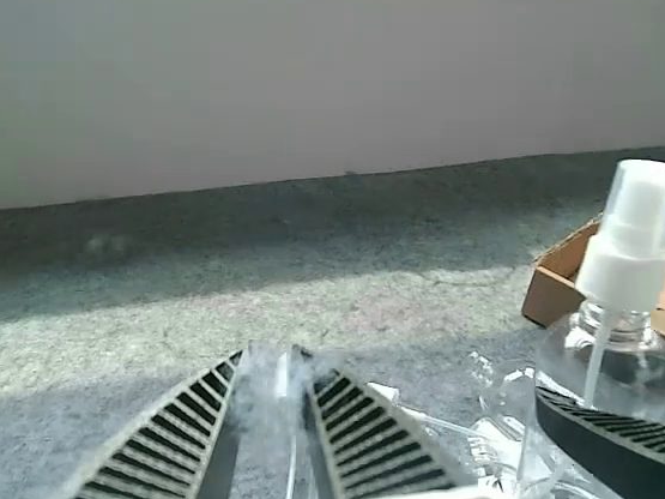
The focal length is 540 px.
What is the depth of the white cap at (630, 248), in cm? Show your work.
Real size ≈ 4.4 cm
Opposite edges: (611, 308), (660, 162)
Size in pixels = √((660 - 611)² + (308 - 162)²) = 154 px
Depth = focal length · real size / size in pixels = 540 · 4.4 / 154 = 15.4 cm
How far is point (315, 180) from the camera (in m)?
0.529
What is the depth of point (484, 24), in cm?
48.5
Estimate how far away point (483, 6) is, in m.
0.476
